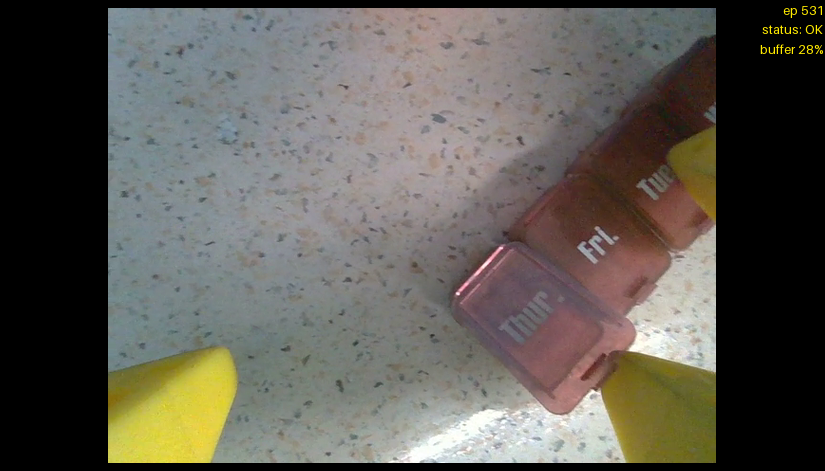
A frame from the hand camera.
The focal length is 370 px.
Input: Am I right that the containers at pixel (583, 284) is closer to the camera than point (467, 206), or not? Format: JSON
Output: {"estimate": true}
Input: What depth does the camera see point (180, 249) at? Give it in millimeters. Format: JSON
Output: {"estimate_mm": 124}
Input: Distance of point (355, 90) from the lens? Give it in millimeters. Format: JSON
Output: {"estimate_mm": 127}
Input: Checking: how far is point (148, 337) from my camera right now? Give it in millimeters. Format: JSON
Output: {"estimate_mm": 123}
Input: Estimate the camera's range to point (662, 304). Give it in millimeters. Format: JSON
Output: {"estimate_mm": 127}
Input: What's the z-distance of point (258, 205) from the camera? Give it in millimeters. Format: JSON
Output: {"estimate_mm": 125}
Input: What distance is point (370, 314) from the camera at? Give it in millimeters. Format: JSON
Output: {"estimate_mm": 125}
